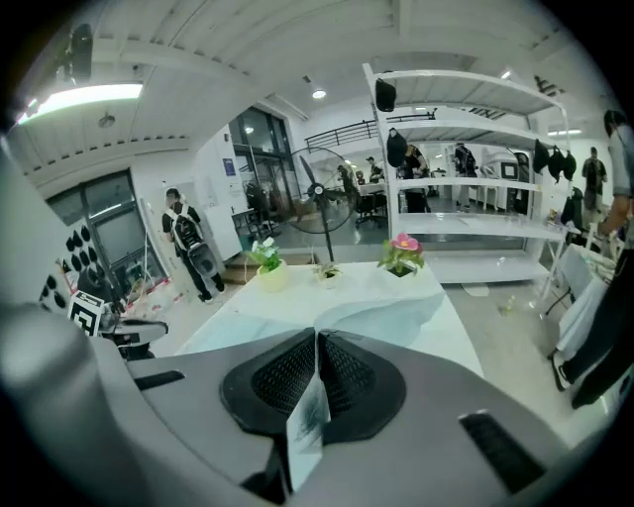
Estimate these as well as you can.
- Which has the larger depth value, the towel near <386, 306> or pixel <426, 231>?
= pixel <426, 231>
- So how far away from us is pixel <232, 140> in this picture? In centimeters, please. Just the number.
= 323.2
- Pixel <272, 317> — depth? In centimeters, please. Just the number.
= 39.2
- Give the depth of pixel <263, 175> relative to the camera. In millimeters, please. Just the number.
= 4409
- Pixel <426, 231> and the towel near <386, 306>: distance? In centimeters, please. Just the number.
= 101.7
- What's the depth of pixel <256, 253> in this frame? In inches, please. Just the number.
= 18.9
